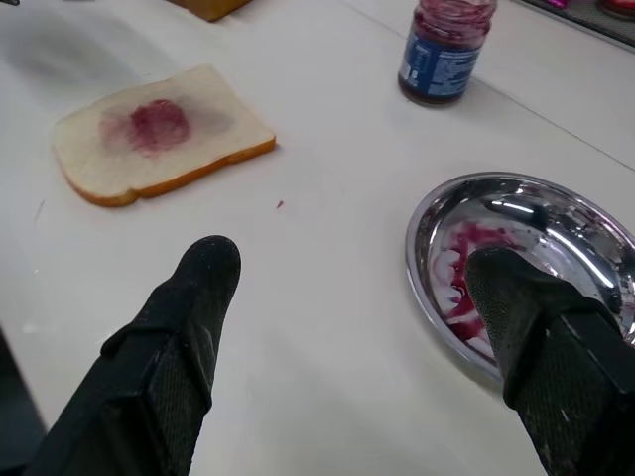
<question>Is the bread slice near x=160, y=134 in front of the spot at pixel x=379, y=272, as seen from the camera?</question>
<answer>no</answer>
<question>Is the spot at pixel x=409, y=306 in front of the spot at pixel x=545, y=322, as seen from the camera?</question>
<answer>no</answer>
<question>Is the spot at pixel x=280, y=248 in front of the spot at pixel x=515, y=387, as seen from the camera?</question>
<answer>no</answer>
